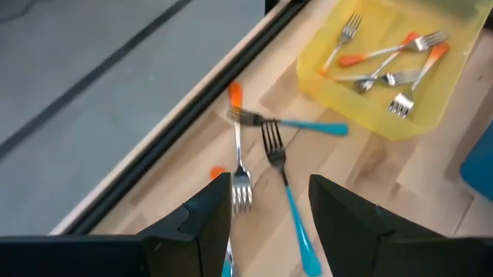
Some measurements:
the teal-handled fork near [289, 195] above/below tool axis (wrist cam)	Down 12.3cm
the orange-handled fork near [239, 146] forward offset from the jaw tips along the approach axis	23.4cm
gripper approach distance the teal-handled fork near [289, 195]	18.4cm
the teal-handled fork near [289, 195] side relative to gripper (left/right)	Right
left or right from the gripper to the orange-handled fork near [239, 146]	Left
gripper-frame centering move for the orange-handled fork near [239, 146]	Left 2.3cm, down 7.3cm
